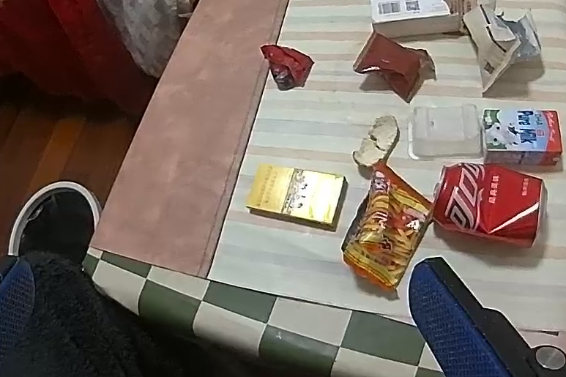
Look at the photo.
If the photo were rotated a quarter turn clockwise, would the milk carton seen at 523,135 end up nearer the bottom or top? bottom
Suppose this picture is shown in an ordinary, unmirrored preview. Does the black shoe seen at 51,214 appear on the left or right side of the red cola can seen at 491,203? left
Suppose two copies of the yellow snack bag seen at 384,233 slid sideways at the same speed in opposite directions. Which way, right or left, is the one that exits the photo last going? left
